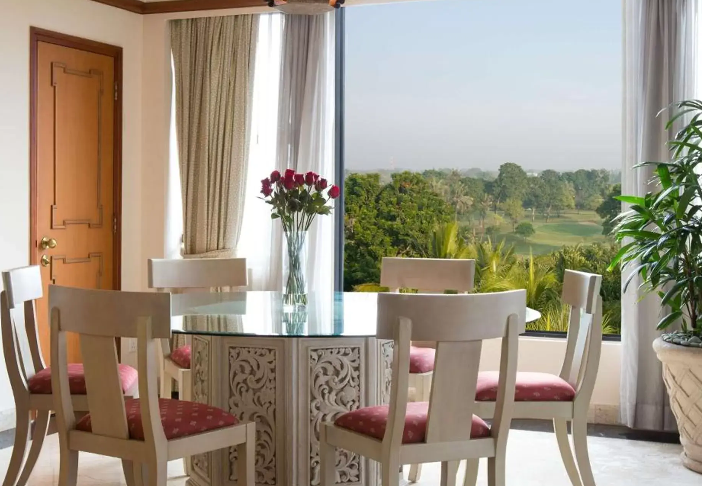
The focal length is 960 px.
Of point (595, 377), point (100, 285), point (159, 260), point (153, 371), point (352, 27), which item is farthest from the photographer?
point (352, 27)

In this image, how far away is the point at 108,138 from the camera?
6134 millimetres

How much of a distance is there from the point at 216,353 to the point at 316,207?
2.51 feet

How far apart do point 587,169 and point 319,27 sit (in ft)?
10.6

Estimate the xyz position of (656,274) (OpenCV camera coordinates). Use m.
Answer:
(1.48, 0.15, 4.68)

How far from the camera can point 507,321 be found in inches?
121

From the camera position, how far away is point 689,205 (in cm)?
495

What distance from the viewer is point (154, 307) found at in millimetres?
2933

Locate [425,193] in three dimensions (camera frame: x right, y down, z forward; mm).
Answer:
(666, -448, 8623)

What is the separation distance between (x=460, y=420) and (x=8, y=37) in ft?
11.5

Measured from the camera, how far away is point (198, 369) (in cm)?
381

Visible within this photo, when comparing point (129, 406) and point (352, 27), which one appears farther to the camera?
point (352, 27)

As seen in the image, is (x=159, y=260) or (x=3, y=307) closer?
(x=3, y=307)

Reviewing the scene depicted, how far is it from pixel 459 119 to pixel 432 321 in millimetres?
5698

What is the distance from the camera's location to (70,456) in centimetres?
320

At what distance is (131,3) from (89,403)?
150 inches

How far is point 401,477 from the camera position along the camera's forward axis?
171 inches

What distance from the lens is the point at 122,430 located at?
308 cm

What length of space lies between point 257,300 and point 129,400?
3.16 ft

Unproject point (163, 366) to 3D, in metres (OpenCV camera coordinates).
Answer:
(-0.88, 0.58, 4.51)

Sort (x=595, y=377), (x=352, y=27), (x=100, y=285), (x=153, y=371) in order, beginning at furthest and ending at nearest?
(x=352, y=27)
(x=100, y=285)
(x=595, y=377)
(x=153, y=371)

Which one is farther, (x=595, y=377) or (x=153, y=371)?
(x=595, y=377)

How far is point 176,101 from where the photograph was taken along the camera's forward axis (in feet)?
21.0
